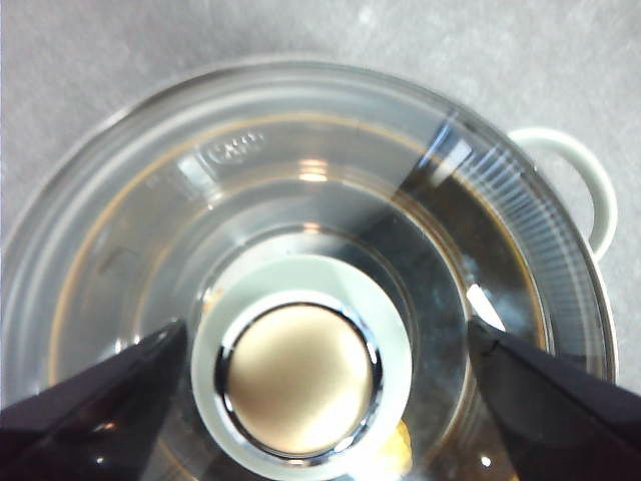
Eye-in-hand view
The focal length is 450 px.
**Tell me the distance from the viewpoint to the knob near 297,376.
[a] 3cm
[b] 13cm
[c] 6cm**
[b]

